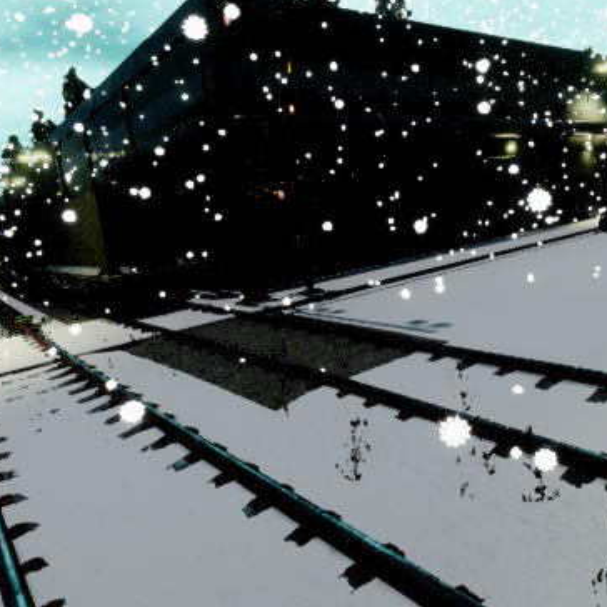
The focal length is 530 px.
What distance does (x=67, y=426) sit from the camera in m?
9.13

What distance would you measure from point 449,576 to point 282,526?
1.70m

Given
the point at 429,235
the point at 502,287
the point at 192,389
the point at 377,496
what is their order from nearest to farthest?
the point at 377,496 → the point at 192,389 → the point at 502,287 → the point at 429,235

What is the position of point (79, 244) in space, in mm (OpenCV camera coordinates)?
(-7818, -2233, 20624)

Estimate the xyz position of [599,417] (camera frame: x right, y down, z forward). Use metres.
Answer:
(3.55, 1.36, 6.01)

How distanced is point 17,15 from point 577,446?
13.7 m

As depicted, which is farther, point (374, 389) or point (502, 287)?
point (502, 287)

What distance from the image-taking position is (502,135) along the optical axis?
26.0 metres

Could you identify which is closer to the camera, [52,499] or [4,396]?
[52,499]

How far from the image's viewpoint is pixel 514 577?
3.81 m

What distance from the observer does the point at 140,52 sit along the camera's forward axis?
24.5 metres

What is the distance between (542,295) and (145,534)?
451 inches

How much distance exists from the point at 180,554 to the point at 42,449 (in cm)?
405

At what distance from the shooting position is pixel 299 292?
1807 centimetres

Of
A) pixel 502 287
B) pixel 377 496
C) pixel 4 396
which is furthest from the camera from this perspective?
pixel 502 287

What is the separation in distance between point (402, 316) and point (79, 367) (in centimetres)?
744

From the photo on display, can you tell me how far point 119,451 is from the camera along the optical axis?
25.3 ft

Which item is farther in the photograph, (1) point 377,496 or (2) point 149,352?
(2) point 149,352

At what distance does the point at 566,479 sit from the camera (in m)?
4.86

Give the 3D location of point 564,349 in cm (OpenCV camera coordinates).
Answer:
(470, 82, 903)

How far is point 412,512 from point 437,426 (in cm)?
187

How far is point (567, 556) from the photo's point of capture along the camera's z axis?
13.1 ft

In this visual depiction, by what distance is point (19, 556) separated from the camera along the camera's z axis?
5.57 meters
